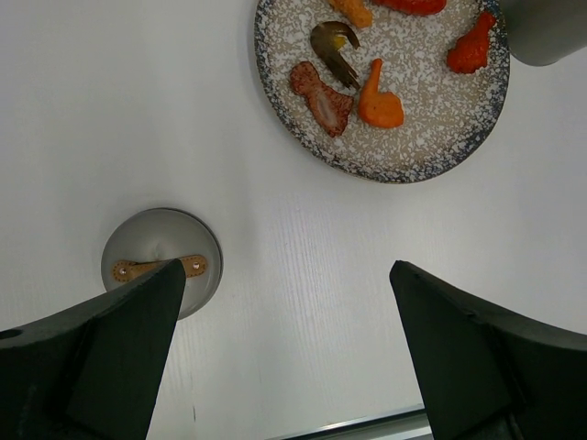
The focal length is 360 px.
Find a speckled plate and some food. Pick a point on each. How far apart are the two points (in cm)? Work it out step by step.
Speckled plate: at (453, 109), depth ≈ 38.5 cm
Food: at (331, 107), depth ≈ 35.4 cm
Offset in the image plane ≈ 13.6 cm
Depth offset = 38.5 - 35.4 = 3.1 cm
Total distance = sqrt(offset in the image plane^2 + depth offset^2) = sqrt(13.6^2 + 3.1^2) = 13.9 cm
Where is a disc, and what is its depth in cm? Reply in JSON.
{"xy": [160, 234], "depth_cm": 32.2}
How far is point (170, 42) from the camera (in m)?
0.340
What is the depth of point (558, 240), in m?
0.419
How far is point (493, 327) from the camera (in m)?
0.078
